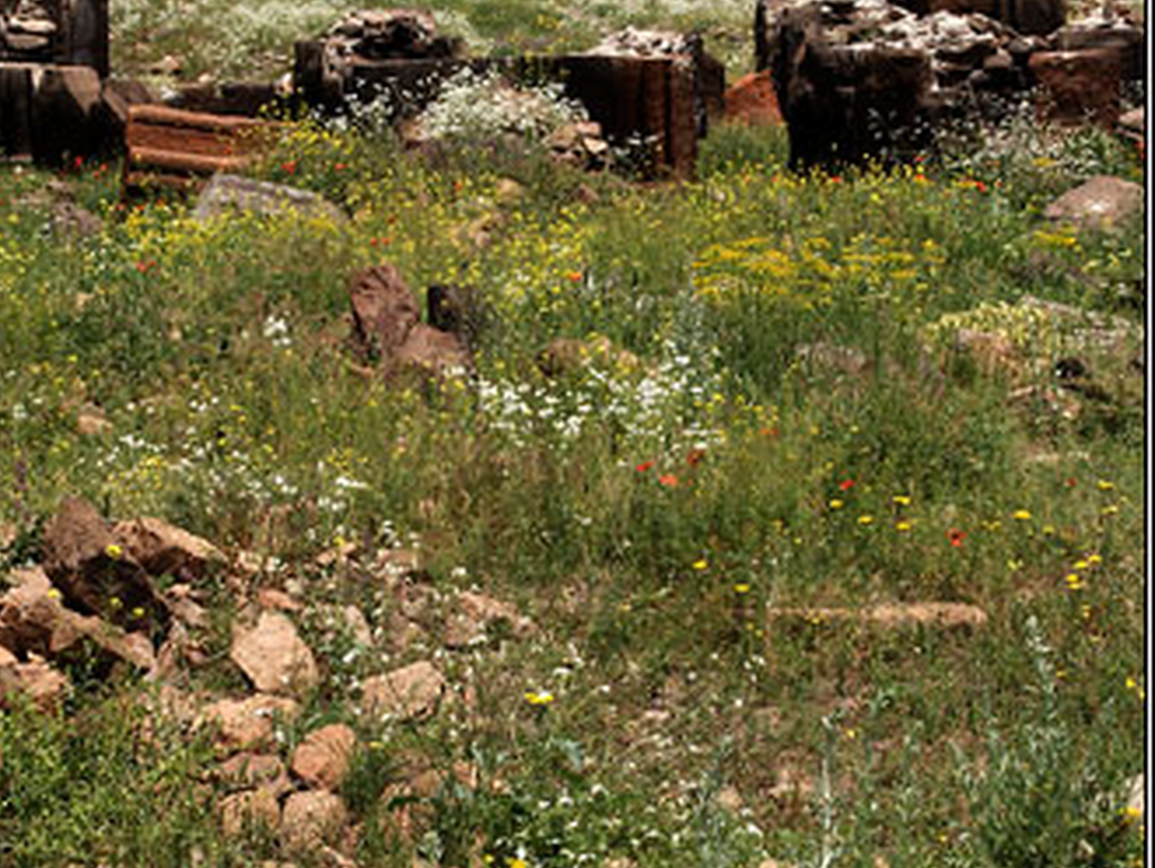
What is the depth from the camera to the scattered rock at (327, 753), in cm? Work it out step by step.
Opposite edges: (290, 757), (355, 757)
Physical span across the line of sight ≈ 18.1 cm
Apparent span = 355 - 290 = 65 px
Focal length ≈ 1840 px
Distance from the camera = focal length · physical span / apparent span = 1840 · 18.1 / 65 = 512.4 cm
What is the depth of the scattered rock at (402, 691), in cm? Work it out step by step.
Opposite edges: (360, 708), (445, 681)
Physical span across the line of sight ≈ 26.9 cm
Apparent span = √((445 - 360)² + (708 - 681)²) = 89 px
Distance from the camera = focal length · physical span / apparent span = 1840 · 26.9 / 89 = 556.1 cm
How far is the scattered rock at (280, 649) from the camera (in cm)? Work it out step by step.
Opposite edges: (250, 622), (300, 699)
Physical span across the line of sight ≈ 28.5 cm
Apparent span = √((300 - 250)² + (699 - 622)²) = 92 px
Distance from the camera = focal length · physical span / apparent span = 1840 · 28.5 / 92 = 570.0 cm
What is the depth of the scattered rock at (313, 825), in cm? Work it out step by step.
Opposite edges: (280, 820), (348, 820)
Physical span across the line of sight ≈ 18.3 cm
Apparent span = 348 - 280 = 68 px
Distance from the camera = focal length · physical span / apparent span = 1840 · 18.3 / 68 = 495.2 cm
